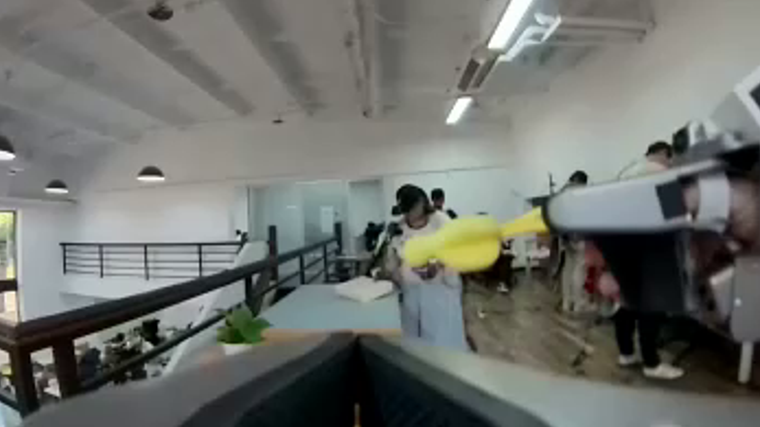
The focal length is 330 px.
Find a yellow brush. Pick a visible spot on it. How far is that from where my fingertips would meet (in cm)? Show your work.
Where the fingertips would meet: pixel (372, 321), depth ≈ 11.0 cm
Yellow brush: pixel (467, 241), depth ≈ 18.5 cm
Ahead = object depth - fingertip depth = 18.5 - 11.0 = 7.5 cm
Right of the fingertips ≈ 6.1 cm
Down from the fingertips ≈ -1.1 cm
Total distance = √(ahead² + right² + down²) = √(7.5² + 6.1² + (-1.1)²) = 9.7 cm
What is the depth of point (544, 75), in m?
4.419
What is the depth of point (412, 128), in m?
6.572
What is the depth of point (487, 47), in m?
3.117
